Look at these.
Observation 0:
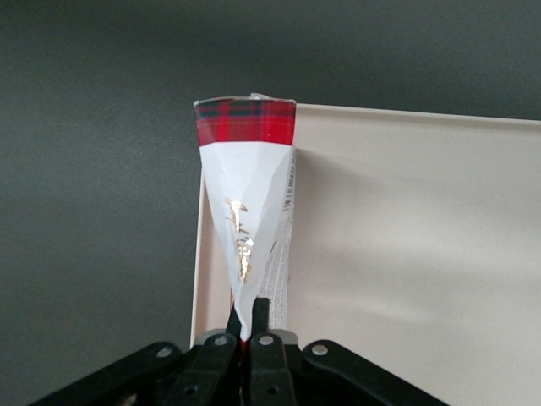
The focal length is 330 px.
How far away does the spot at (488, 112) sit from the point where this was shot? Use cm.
24.6 cm.
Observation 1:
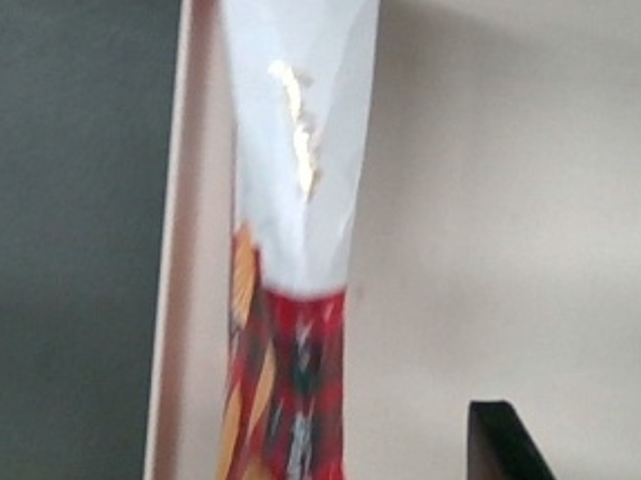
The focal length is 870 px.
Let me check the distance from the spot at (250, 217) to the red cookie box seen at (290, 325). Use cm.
2.7 cm.
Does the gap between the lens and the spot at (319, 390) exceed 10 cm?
Yes.
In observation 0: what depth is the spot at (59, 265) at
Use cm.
25.4 cm.
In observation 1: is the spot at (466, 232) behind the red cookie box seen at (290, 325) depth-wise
Yes.
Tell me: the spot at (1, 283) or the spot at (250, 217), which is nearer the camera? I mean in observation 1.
The spot at (250, 217).
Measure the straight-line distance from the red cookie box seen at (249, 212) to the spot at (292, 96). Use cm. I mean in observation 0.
14.8 cm.
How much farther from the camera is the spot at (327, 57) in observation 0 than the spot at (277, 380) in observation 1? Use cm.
4.4 cm.
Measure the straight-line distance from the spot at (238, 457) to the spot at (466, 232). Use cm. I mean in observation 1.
12.9 cm.
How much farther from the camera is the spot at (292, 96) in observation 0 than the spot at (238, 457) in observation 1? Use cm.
3.4 cm.
